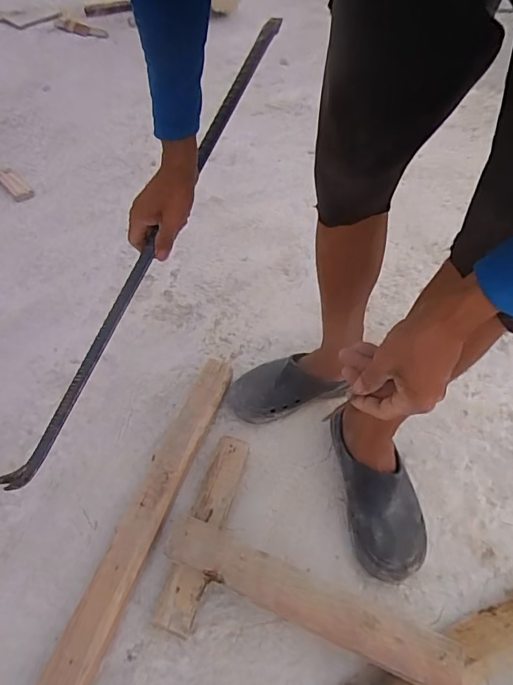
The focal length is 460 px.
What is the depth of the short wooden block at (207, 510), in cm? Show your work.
Edges: (240, 440), (169, 632)
Actual span ≈ 31.8 cm
Span in pixels = √((240 − 169)² + (632 − 440)²) = 205 px
Depth = focal length × actual span ÷ span in pixels = 460 × 31.8 ÷ 205 = 71.4 cm
